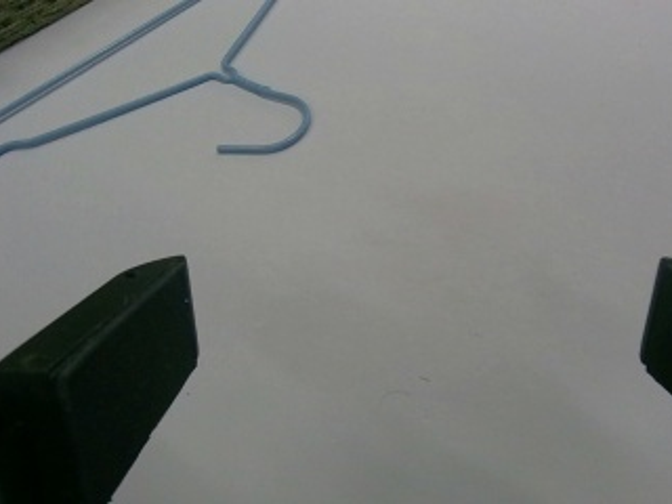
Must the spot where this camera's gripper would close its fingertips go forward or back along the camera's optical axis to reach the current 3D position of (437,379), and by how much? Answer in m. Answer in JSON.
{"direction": "forward", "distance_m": 0.073}

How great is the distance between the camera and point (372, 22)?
0.338 meters

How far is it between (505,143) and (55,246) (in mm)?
255

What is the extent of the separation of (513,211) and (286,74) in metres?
0.185

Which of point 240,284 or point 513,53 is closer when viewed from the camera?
point 240,284

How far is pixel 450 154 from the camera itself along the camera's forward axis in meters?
0.251

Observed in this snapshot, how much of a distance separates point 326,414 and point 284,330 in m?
0.043

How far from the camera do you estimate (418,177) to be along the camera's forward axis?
0.246m

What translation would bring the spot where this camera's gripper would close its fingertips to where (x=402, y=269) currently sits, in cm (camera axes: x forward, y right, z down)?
(10.4, 1.4, 0.2)

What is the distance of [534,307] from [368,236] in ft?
0.280

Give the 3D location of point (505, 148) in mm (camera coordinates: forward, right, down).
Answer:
(247, 94, -58)

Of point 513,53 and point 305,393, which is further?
point 513,53

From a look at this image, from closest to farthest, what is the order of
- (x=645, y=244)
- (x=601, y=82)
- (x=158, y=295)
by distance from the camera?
(x=158, y=295) → (x=645, y=244) → (x=601, y=82)

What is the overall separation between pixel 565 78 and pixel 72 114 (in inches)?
12.94

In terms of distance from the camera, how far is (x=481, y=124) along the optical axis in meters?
0.260

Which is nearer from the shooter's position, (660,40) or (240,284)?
(240,284)

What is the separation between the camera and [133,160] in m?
0.292

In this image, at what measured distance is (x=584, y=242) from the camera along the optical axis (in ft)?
0.677

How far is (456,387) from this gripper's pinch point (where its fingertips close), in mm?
90

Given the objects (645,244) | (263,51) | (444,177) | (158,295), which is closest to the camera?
(158,295)

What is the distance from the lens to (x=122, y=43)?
373mm

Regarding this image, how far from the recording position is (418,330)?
0.197m

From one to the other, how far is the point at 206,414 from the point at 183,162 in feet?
0.510

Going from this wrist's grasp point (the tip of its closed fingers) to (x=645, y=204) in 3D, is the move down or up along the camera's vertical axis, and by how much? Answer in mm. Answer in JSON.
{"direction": "up", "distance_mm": 30}

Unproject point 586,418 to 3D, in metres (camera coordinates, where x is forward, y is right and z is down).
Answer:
(0.165, 0.095, 0.063)

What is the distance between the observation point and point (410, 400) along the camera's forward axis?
18.1cm

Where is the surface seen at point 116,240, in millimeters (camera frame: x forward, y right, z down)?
(257, -118, -6)
